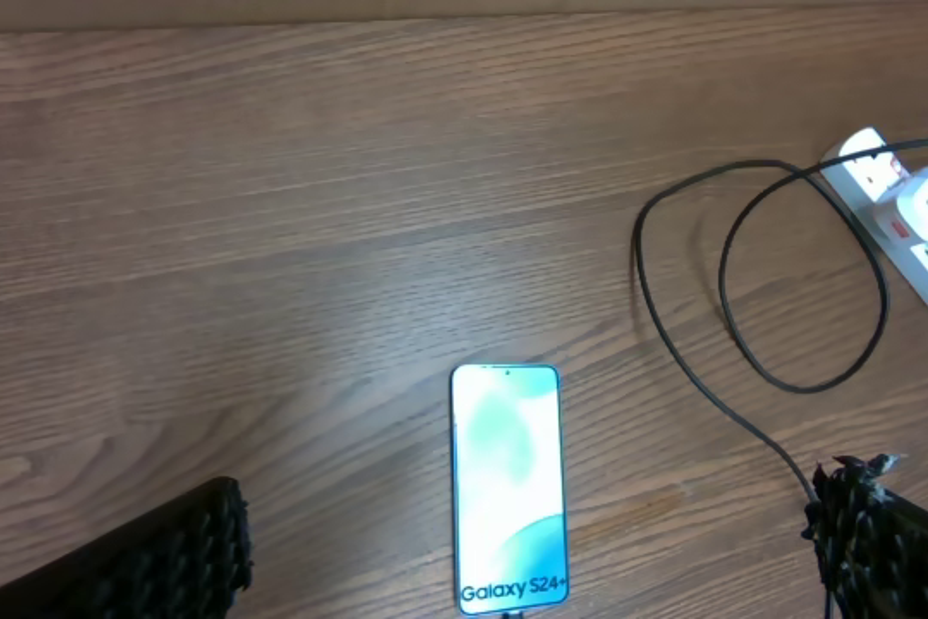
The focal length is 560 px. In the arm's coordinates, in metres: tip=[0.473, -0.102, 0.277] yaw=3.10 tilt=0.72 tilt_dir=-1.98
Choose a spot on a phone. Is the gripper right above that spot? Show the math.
Phone: pixel (511, 482)
Where the gripper would land: (382, 447)
Gap right in the image ~ 0.084 m
Gap up in the image ~ -0.022 m
Image right, in the arm's axes = (cos(yaw), sin(yaw)) = (cos(3.10), sin(3.10)) = (-0.999, 0.042)
Image up, in the arm's axes = (-sin(yaw), cos(yaw)) = (-0.042, -0.999)
Move = gap right * image right + gap up * image up = 0.084 * (-0.999, 0.042) + (-0.022) * (-0.042, -0.999) = (-0.083, 0.026) m
Target = tip + move = (0.473, -0.102) + (-0.083, 0.026) = (0.390, -0.076) m
Distance to move = sqrt((-0.083)**2 + 0.026**2) = 0.087 m
Lined up (within 0.02 m)? 0.087 >= 0.02, so no
